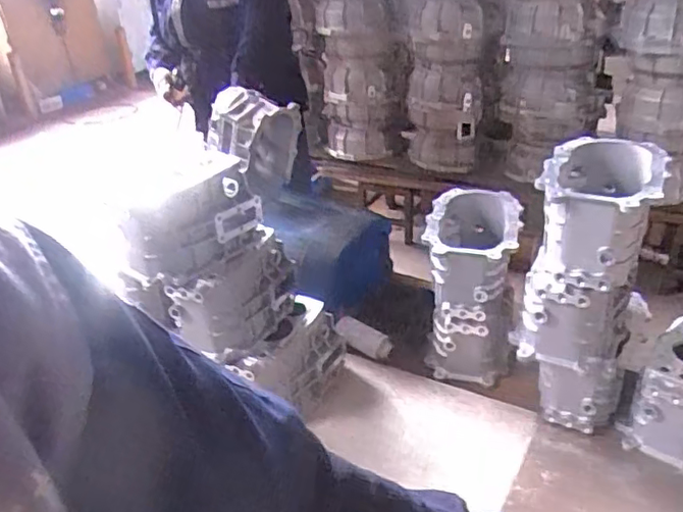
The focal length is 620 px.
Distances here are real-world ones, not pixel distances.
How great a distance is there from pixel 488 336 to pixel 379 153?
156.5cm

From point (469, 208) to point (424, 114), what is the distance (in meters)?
1.157

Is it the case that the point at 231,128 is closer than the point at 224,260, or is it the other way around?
the point at 224,260

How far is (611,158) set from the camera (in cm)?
105.0

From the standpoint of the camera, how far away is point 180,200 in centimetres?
110.6

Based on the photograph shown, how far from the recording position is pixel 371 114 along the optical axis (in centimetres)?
255.5

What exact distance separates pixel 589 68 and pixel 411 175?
0.829 meters

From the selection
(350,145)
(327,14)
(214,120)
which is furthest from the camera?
(350,145)

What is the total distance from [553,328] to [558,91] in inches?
51.27

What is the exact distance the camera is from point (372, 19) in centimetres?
234.9

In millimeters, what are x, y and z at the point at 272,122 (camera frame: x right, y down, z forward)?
(-162, -313, 1459)

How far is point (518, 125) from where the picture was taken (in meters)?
2.331

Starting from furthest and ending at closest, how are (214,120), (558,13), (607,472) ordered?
(558,13)
(214,120)
(607,472)

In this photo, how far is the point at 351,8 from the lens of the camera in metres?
2.220

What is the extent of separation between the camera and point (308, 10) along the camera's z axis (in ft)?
7.950

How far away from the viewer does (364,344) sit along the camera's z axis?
1.405 metres

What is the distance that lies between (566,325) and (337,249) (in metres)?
0.551

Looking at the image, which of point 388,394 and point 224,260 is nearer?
point 224,260

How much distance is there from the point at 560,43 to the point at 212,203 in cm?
144.7

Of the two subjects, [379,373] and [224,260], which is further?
[379,373]

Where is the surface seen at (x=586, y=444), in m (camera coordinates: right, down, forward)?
(0.439, 0.336, 1.109)

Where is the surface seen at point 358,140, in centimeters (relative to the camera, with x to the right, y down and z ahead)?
(7.2, -49.5, 264.9)

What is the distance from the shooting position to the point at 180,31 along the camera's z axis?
5.243 ft
